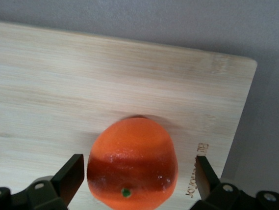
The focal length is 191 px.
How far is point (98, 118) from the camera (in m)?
0.180
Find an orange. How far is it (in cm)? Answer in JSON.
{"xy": [133, 164], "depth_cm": 13.2}
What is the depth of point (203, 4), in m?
0.157
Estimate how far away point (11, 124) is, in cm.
18.5
